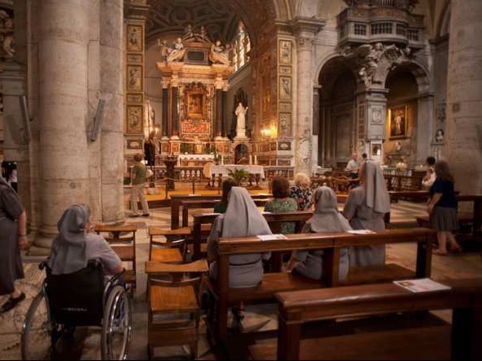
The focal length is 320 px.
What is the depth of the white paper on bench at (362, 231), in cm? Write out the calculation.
Endpoints: (347, 232), (375, 232)
True size ≈ 28.8 cm
Size in pixels = 375 − 347 = 28 px
Depth = focal length × true size / size in pixels = 320 × 28.8 / 28 = 329.1 cm
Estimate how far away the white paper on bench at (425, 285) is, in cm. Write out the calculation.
Endpoints: (393, 281), (450, 289)
True size ≈ 38.8 cm
Size in pixels = √((450 − 393)² + (289 − 281)²) = 58 px
Depth = focal length × true size / size in pixels = 320 × 38.8 / 58 = 214.1 cm
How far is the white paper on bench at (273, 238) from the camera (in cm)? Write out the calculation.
Endpoints: (257, 238), (286, 236)
True size ≈ 26.4 cm
Size in pixels = √((286 − 257)² + (238 − 236)²) = 29 px
Depth = focal length × true size / size in pixels = 320 × 26.4 / 29 = 291.3 cm
